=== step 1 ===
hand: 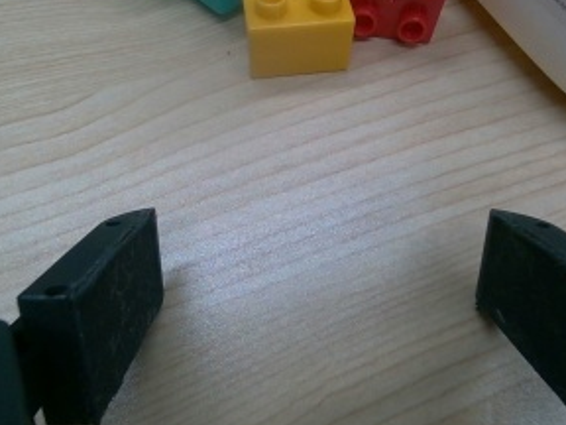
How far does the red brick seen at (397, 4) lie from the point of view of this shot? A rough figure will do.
The camera is 0.13 m from the red brick seen at (397, 4).
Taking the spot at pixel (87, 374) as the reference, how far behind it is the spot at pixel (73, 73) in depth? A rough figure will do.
My estimate is 0.08 m.
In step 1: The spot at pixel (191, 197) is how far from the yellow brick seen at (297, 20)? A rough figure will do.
Somewhere around 0.06 m.
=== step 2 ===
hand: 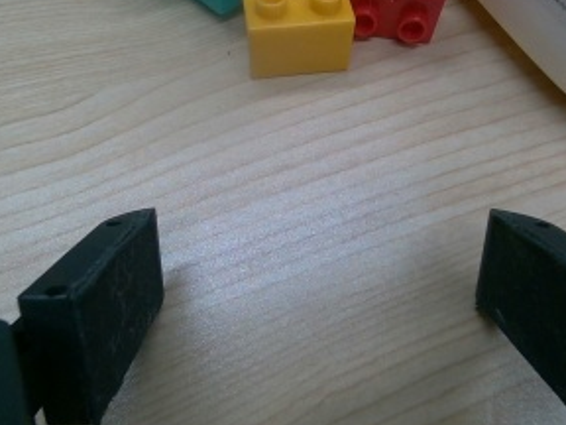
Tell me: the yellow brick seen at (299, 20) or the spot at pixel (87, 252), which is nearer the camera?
The spot at pixel (87, 252) is closer to the camera.
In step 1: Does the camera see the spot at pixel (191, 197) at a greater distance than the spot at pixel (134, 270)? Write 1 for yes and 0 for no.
1
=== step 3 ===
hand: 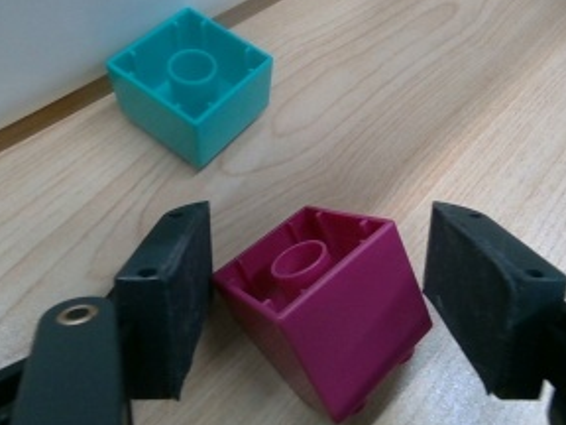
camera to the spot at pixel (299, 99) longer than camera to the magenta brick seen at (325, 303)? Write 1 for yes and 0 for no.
1
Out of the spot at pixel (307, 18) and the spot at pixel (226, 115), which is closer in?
The spot at pixel (226, 115) is closer to the camera.
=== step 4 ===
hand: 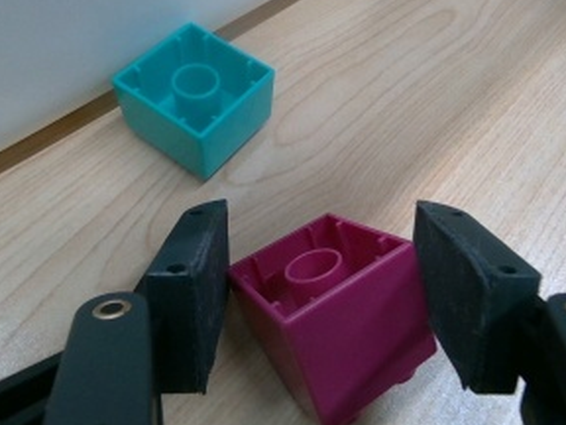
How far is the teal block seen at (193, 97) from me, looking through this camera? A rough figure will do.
That's 0.11 m.
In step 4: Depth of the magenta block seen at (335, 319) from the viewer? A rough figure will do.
About 0.07 m from the camera.
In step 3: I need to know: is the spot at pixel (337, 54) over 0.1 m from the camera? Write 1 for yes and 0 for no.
1
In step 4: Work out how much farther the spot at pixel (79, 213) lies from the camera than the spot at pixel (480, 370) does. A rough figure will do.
Roughly 0.05 m farther from the camera.
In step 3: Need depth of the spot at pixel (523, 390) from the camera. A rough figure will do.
It's about 0.07 m away.
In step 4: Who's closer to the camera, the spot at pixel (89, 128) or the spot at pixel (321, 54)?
The nearer one is the spot at pixel (89, 128).
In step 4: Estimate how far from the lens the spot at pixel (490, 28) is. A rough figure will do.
Approximately 0.18 m.
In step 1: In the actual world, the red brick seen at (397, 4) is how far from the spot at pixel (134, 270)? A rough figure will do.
Best guess: 0.12 m.
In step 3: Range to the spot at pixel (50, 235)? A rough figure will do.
Estimated at 0.11 m.
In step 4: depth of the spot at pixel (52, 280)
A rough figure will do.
Maybe 0.11 m.
